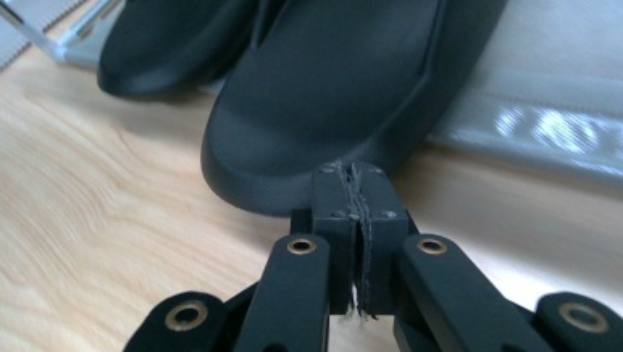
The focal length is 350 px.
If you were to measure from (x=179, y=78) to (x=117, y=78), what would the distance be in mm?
36

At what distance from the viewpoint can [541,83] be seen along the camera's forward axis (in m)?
0.14

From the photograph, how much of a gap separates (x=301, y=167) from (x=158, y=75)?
11.8 centimetres

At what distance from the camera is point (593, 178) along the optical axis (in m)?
0.12

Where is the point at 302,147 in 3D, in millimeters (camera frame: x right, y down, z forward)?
(-3, -9, 111)

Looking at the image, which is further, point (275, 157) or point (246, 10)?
point (246, 10)

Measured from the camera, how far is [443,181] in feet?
0.46

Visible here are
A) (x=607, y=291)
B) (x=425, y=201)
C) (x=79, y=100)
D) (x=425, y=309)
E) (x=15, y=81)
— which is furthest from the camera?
(x=15, y=81)

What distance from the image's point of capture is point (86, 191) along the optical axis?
0.20 meters

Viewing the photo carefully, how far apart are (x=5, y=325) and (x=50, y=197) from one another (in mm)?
70

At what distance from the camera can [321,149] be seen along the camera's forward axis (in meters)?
0.11

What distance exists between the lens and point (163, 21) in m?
0.20

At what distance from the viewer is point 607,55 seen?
0.456 ft

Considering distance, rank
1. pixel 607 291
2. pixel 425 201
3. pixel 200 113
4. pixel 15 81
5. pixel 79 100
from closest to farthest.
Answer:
pixel 607 291
pixel 425 201
pixel 200 113
pixel 79 100
pixel 15 81

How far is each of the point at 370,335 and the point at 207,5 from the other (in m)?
0.18

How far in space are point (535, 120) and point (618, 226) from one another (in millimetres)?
46

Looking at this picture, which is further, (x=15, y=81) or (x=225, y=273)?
(x=15, y=81)

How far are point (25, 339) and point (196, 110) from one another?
137 millimetres

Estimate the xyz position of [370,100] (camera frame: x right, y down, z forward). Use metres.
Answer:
(0.019, -0.024, 0.112)

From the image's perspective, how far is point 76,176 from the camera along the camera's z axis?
209 millimetres

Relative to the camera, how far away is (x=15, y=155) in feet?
0.79

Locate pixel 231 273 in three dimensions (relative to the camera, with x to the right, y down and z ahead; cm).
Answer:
(-3.3, 4.1, 14.7)

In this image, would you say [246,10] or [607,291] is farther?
[246,10]
